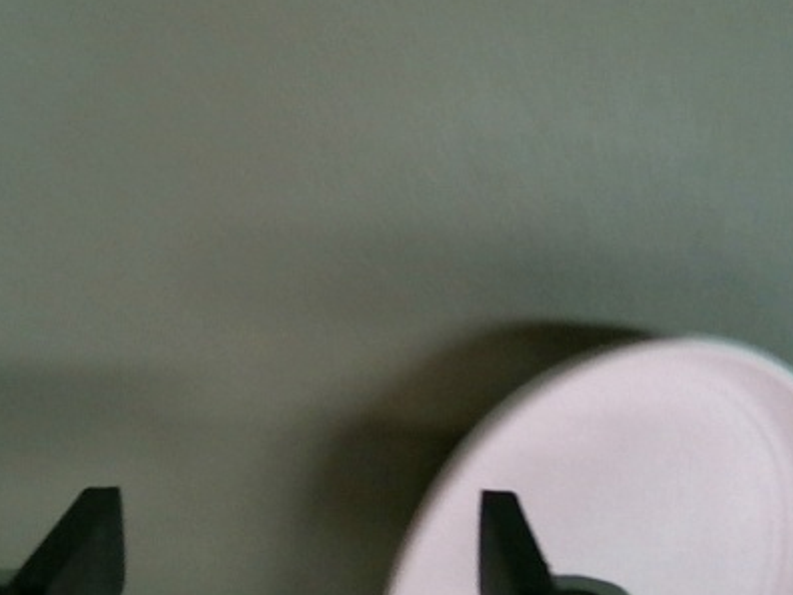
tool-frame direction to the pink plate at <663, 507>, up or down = Down.
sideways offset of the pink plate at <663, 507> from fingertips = Right: 0.13 m.
